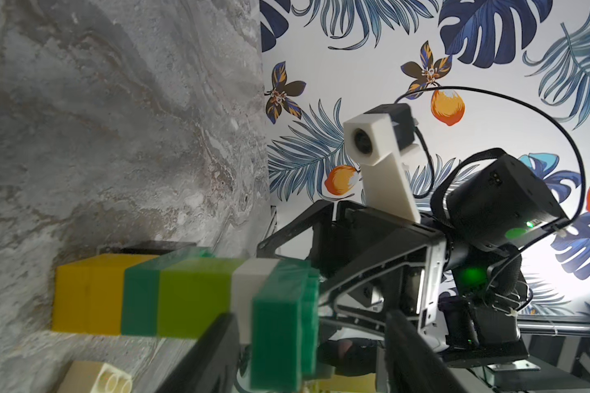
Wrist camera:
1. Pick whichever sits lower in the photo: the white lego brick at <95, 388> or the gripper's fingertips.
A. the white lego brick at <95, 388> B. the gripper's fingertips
A
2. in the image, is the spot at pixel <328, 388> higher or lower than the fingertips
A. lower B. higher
A
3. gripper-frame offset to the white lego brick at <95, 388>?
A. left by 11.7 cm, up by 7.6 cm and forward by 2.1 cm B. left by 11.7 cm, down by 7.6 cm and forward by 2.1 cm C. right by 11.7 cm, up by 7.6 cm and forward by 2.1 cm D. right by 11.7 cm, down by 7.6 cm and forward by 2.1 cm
B
